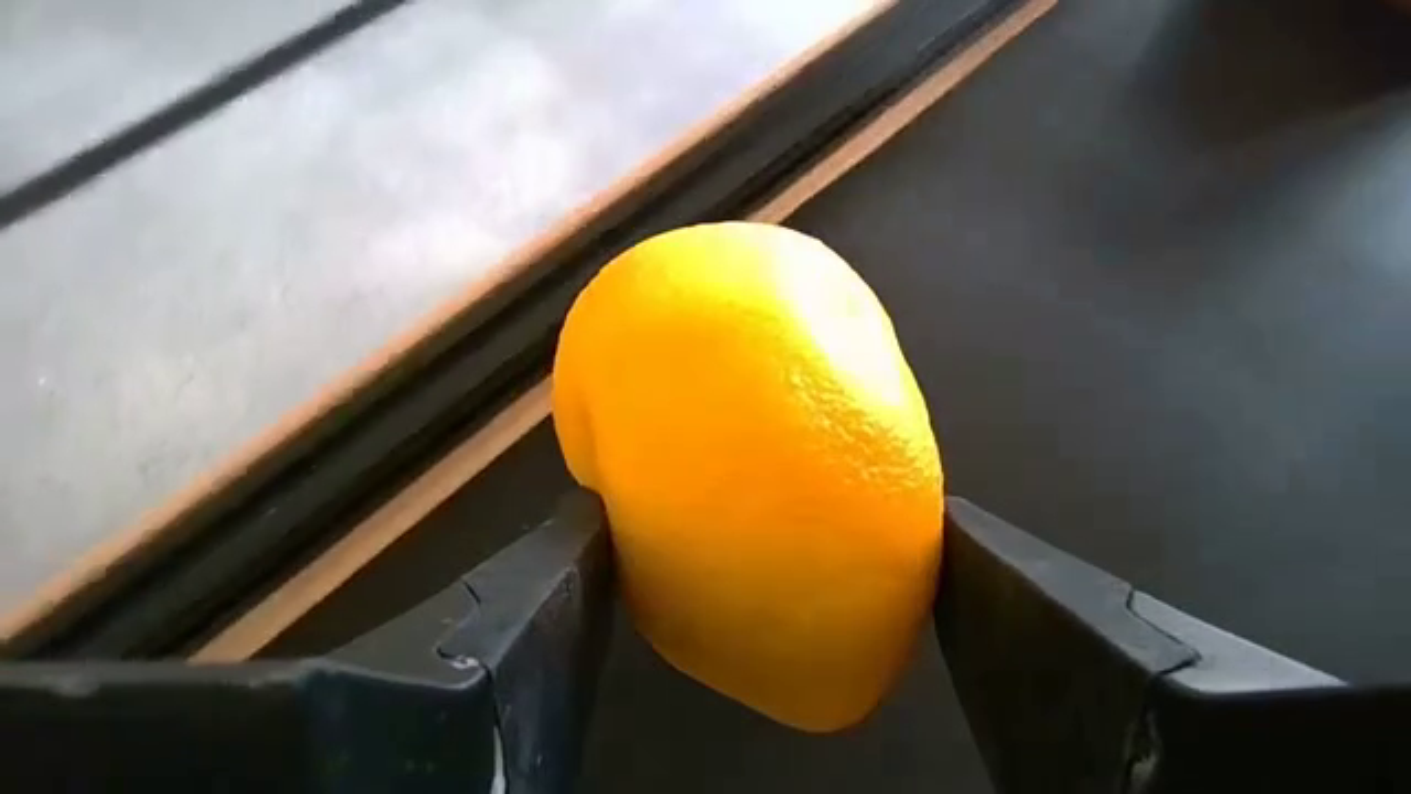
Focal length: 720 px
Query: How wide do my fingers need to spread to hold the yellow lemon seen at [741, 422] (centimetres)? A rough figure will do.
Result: ~5cm
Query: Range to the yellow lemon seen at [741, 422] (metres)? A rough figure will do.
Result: ~0.09m
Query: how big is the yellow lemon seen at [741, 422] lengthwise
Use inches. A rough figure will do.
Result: ~3in
